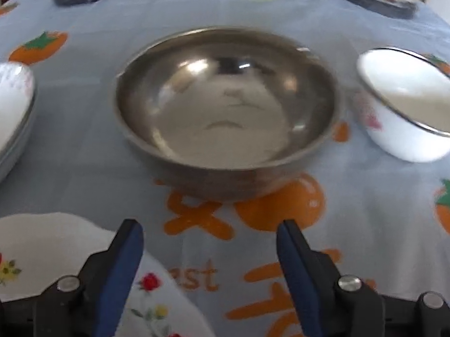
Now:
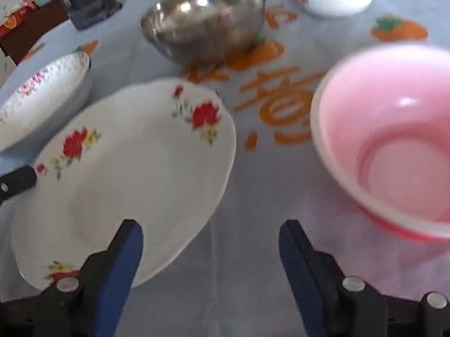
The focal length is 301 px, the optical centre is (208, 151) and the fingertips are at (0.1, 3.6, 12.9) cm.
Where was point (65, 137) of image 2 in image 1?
out of view
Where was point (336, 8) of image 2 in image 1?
[408, 150]
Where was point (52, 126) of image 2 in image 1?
out of view
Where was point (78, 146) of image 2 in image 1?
out of view
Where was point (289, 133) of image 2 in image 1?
out of view
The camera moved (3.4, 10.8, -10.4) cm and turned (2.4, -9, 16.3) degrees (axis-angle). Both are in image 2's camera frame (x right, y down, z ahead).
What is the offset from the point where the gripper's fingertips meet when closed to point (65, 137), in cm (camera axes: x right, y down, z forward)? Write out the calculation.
Match in image 1: out of view, so can't triangulate
Depth ≈ 24.3 cm
Right of the camera ≈ -12.6 cm
Down from the camera ≈ -1.2 cm
From the fingertips = (right, down, depth) - fingertips = (-12.6, -1.2, 24.3) - (0.1, 3.6, 12.9) = (-12.7, -4.8, 11.4) cm
Between the fingers? no
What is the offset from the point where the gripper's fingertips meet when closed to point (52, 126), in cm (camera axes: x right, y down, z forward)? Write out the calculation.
Match in image 1: out of view, so can't triangulate
Depth ≈ 27.0 cm
Right of the camera ≈ -15.5 cm
Down from the camera ≈ -2.5 cm
From the fingertips = (right, down, depth) - fingertips = (-15.5, -2.5, 27.0) - (0.1, 3.6, 12.9) = (-15.6, -6.1, 14.1) cm
Between the fingers? no
